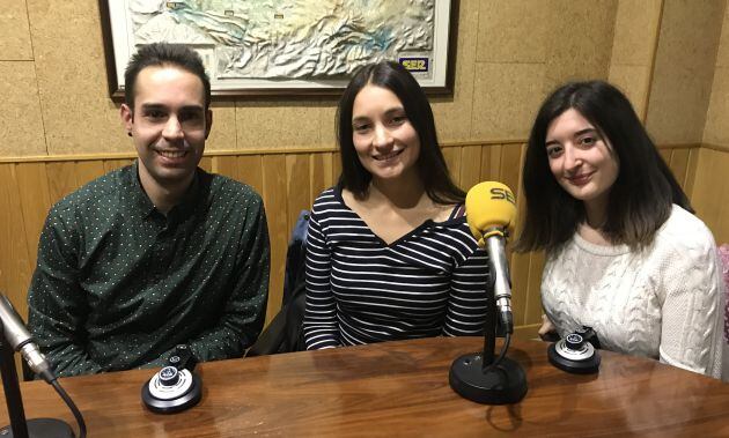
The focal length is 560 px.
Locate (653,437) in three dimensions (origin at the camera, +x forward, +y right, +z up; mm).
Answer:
(1009, 517, -392)

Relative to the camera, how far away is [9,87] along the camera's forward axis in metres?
2.27

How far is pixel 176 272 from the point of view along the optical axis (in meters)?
1.65

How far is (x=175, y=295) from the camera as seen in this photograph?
5.41 ft

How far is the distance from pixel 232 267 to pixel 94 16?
4.28ft

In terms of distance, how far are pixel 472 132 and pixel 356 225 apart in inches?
53.0

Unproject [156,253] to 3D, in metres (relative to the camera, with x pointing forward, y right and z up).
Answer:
(1.62, -0.60, -0.10)

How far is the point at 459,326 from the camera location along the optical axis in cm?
167

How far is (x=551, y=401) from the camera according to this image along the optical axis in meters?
1.12

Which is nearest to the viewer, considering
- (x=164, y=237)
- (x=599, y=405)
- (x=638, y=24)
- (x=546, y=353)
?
(x=599, y=405)

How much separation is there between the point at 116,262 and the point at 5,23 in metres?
1.27

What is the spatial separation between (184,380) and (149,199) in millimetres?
670

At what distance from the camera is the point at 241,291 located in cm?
174

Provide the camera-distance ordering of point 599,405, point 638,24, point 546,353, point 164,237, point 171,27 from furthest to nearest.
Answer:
point 638,24 → point 171,27 → point 164,237 → point 546,353 → point 599,405

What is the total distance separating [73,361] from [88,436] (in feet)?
2.20

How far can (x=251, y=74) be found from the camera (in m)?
2.47

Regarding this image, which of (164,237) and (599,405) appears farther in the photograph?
(164,237)

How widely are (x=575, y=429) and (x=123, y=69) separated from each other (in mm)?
2150

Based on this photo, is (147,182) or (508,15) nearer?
(147,182)

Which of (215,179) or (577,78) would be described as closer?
(215,179)

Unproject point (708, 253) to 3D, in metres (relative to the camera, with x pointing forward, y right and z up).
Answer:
(1.43, 0.87, -0.09)

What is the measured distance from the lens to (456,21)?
2.64 m

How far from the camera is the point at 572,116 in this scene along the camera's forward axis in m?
1.53
